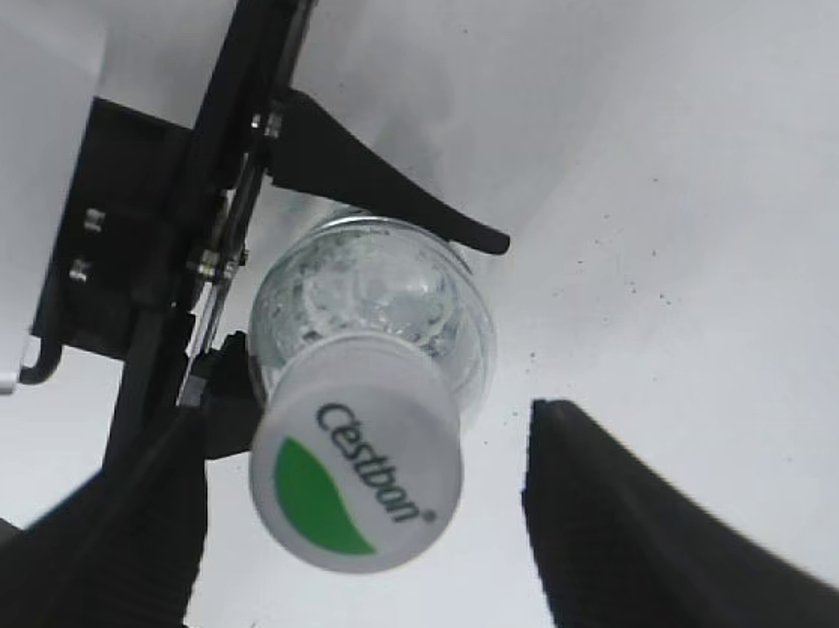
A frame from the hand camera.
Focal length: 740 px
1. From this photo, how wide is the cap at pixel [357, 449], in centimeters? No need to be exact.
about 3 centimeters
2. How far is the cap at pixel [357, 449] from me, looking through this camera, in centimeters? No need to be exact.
about 11 centimeters
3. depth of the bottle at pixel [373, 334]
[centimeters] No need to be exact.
about 13 centimeters
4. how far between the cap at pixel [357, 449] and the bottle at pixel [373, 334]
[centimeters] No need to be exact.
about 2 centimeters
